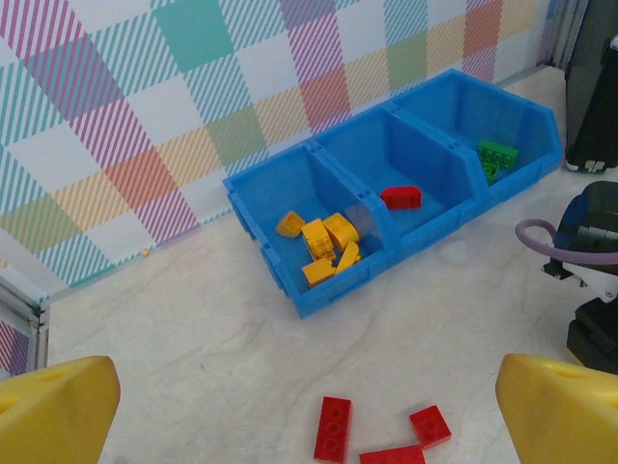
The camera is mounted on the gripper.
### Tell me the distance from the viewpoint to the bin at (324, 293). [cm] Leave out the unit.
48.7

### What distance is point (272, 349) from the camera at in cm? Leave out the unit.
50.8

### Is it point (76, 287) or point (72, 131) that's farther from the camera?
point (76, 287)

